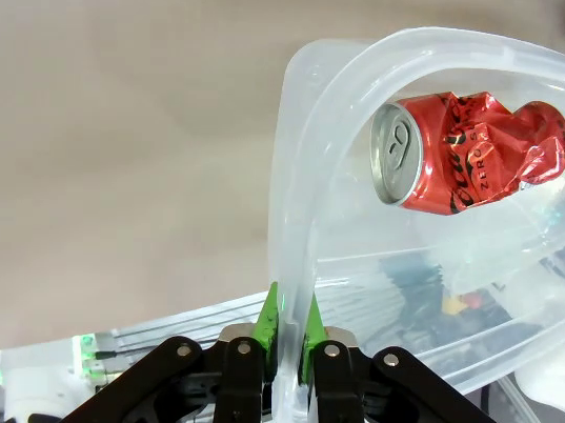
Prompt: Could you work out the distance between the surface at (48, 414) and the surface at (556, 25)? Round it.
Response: 79 cm

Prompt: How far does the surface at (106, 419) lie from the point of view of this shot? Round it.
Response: 8 cm

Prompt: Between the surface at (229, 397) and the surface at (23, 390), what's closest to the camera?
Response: The surface at (229, 397)

